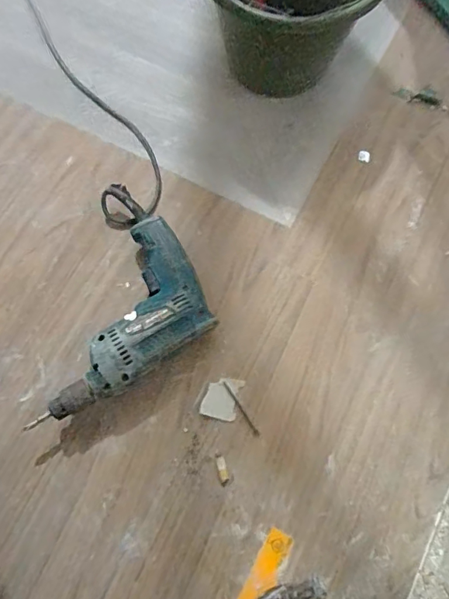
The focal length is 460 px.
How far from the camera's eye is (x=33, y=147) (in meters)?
0.678

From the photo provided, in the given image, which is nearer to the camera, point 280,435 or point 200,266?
point 280,435

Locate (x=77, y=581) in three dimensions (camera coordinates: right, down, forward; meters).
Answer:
(-0.160, 0.306, 0.504)

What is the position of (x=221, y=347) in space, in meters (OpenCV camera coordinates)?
(-0.003, 0.060, 0.578)

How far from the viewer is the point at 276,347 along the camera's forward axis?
57.6cm

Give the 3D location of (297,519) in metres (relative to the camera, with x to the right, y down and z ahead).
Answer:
(0.082, 0.247, 0.521)

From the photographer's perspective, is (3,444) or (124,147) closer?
(3,444)

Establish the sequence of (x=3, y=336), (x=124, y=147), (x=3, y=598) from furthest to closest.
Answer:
(x=124, y=147), (x=3, y=336), (x=3, y=598)

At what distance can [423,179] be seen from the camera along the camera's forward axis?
2.120 ft

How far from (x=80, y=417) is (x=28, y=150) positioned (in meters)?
0.396

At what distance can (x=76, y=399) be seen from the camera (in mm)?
520

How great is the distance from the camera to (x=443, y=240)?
0.617m

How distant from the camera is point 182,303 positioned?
542mm

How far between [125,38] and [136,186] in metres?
0.276

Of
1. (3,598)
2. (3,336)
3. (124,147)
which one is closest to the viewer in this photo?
(3,598)

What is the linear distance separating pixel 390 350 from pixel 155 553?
1.183ft

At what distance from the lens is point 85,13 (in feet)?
2.518

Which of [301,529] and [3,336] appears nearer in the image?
[301,529]

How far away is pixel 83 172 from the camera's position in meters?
0.665

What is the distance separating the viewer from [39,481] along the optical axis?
0.537m

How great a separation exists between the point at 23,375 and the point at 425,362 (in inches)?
19.41

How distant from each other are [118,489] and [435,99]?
2.252ft

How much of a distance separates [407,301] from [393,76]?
0.344 metres
